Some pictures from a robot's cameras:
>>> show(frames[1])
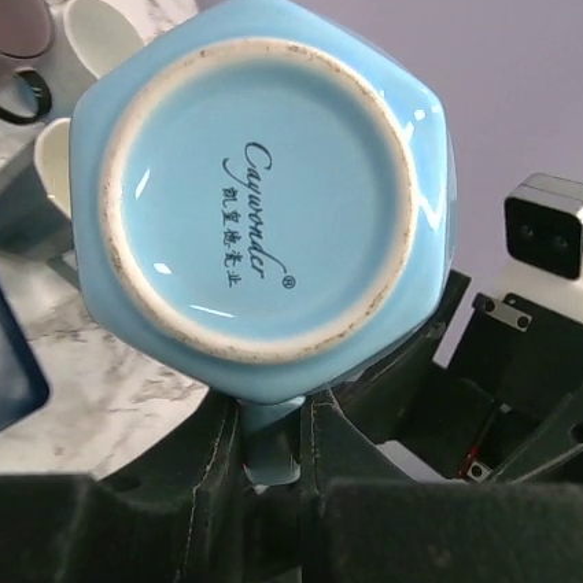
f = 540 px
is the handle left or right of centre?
Left.

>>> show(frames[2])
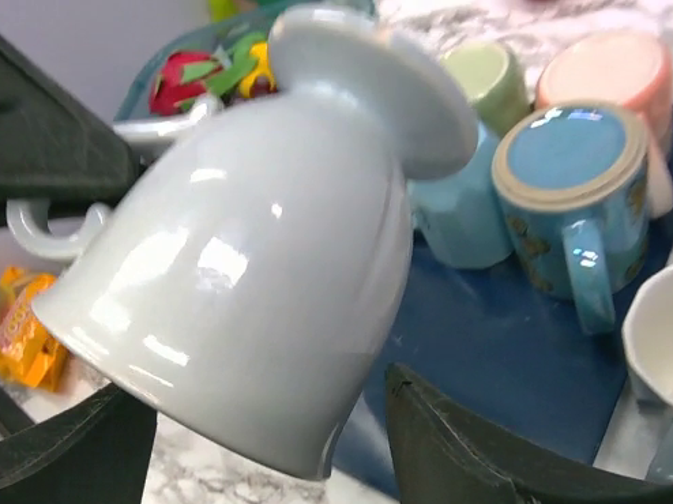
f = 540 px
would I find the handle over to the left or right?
Right.

